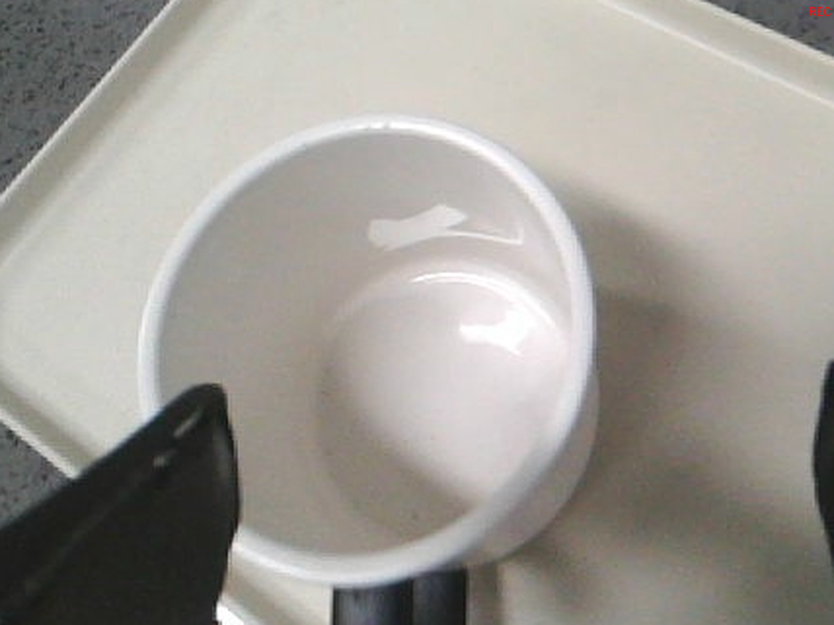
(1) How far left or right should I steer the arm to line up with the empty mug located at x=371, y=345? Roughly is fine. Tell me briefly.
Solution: Something like 5 centimetres to the left.
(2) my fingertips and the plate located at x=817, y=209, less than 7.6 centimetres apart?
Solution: no
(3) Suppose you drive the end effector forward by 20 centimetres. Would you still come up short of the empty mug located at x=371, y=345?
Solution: no
